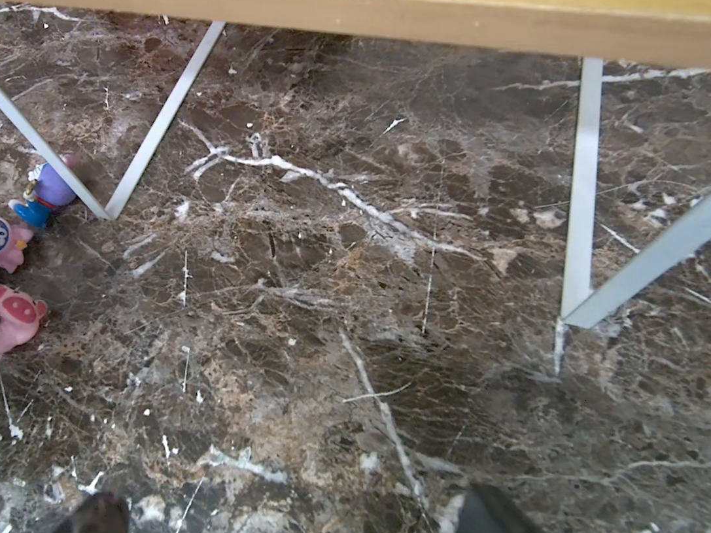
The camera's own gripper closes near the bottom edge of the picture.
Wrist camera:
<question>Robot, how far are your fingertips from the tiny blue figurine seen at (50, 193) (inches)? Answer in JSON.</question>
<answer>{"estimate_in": 10.6}</answer>
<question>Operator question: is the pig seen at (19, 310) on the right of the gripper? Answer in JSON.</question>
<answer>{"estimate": false}</answer>
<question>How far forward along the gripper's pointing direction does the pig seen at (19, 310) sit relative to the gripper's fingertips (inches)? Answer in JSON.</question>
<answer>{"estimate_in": 5.8}</answer>
